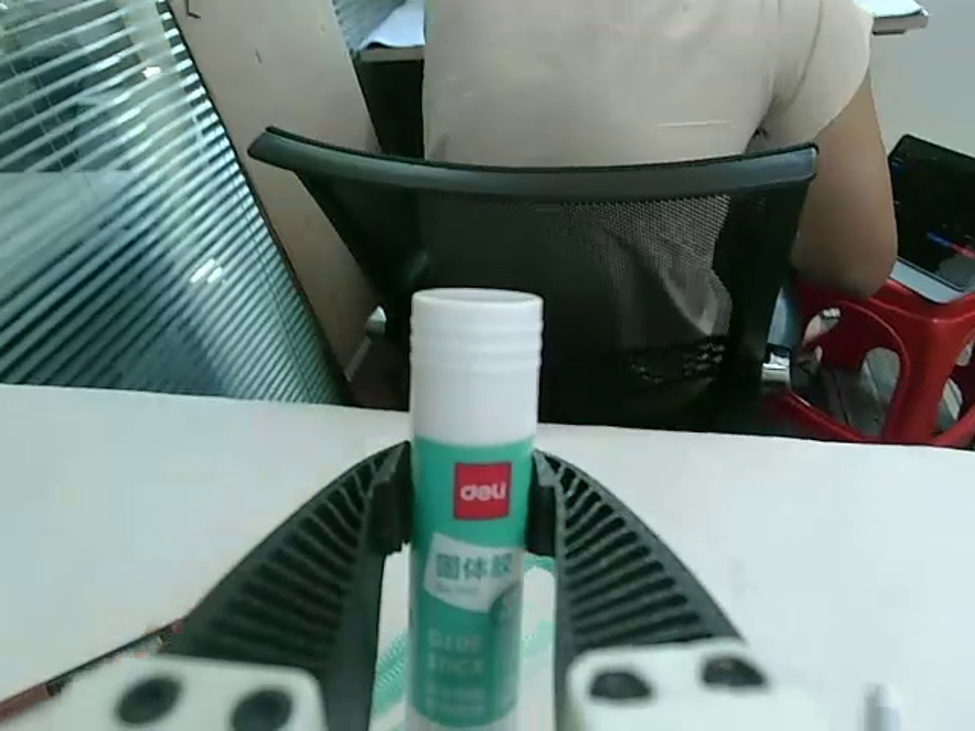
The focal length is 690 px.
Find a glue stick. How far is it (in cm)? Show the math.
Pixel: (476, 354)
Edges: (412, 509), (525, 511)
Size in pixels = √((525 - 412)² + (511 - 509)²) = 113 px
True size ≈ 2.1 cm
Depth = focal length · true size / size in pixels = 690 · 2.1 / 113 = 12.8 cm
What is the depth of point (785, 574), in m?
0.425
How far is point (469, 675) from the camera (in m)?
0.132
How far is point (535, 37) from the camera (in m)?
0.576
